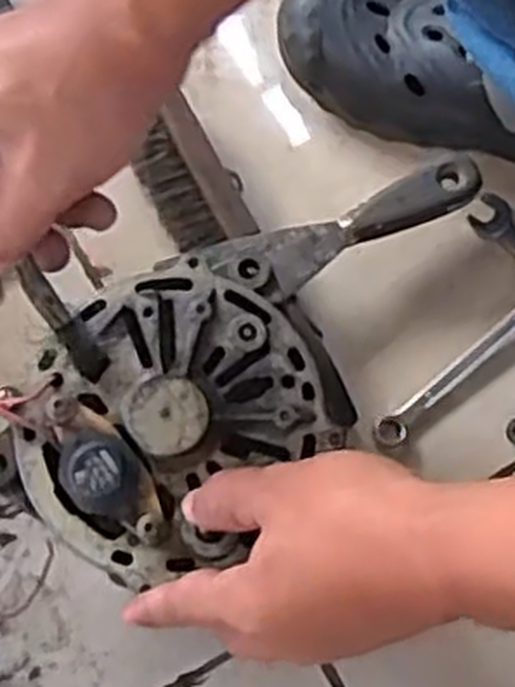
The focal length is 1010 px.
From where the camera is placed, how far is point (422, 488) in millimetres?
335

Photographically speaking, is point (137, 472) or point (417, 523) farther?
point (137, 472)

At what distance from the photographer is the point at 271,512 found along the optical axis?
0.37m

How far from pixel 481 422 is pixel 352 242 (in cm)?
13.1

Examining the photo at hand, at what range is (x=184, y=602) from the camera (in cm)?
40.0

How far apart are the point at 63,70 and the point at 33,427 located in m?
0.17

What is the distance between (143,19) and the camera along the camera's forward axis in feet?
1.06

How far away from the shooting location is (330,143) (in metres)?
0.64

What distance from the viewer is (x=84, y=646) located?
576 mm

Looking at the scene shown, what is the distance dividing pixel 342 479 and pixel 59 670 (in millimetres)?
293

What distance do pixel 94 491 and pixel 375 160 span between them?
12.24 inches

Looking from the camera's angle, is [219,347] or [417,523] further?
[219,347]

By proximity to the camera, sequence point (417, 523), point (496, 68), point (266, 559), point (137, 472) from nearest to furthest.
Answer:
point (417, 523) < point (266, 559) < point (137, 472) < point (496, 68)

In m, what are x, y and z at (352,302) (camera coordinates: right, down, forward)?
(0.058, -0.025, 0.607)

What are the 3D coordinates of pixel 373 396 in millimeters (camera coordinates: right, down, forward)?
(69, 31, 594)

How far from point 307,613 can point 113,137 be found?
176mm

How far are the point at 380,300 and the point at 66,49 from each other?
1.048 ft

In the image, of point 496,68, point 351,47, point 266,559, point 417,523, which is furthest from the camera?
point 351,47

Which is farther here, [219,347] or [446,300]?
[446,300]

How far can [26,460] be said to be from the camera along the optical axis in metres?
0.44

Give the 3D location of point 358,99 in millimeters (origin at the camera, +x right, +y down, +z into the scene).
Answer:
(61, -149, 606)

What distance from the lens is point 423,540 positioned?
322 mm

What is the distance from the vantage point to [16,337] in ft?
2.01
